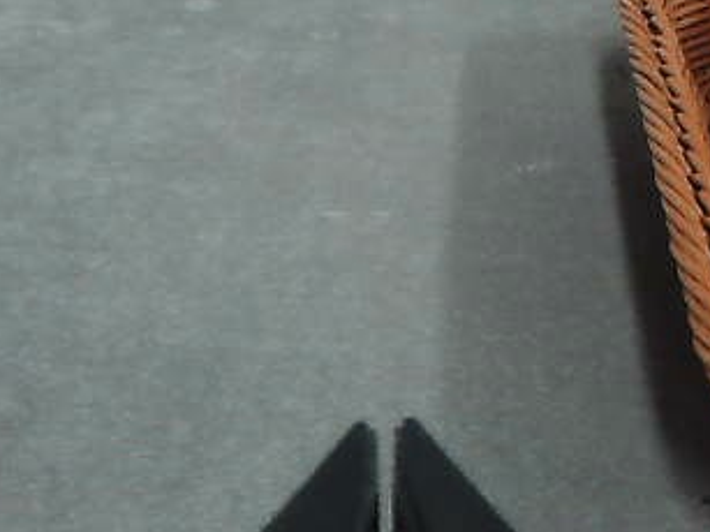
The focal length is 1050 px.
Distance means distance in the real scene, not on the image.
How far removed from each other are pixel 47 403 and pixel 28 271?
0.213 ft

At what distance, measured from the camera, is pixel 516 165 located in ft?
1.29

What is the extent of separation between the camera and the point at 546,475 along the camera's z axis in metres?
0.27

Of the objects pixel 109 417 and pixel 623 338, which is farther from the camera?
pixel 623 338

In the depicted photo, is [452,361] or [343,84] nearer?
[452,361]

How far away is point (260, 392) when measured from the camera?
0.980 ft

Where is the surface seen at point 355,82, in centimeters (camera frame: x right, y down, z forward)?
(0.0, -8.1, 45.6)

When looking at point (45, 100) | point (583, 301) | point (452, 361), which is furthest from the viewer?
point (45, 100)

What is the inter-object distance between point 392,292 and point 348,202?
55 millimetres

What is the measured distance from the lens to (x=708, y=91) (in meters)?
0.41

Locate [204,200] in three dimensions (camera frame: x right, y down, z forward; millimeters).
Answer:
(-54, -24, 381)

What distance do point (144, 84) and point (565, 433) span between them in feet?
0.85

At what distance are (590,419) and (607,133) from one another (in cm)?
16.3

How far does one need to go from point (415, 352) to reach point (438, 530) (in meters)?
0.22

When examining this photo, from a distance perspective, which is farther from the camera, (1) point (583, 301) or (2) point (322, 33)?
(2) point (322, 33)

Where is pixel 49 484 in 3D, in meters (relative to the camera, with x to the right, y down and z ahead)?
(-0.077, 0.055, 0.273)

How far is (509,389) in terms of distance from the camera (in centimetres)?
29.7

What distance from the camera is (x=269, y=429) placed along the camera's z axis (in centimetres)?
28.7

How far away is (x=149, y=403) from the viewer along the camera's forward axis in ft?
0.97

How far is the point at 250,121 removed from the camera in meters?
0.43

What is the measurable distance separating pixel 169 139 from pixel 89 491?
0.591 ft

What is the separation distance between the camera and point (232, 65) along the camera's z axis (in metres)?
0.47

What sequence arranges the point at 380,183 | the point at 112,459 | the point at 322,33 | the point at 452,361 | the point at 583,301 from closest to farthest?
the point at 112,459
the point at 452,361
the point at 583,301
the point at 380,183
the point at 322,33
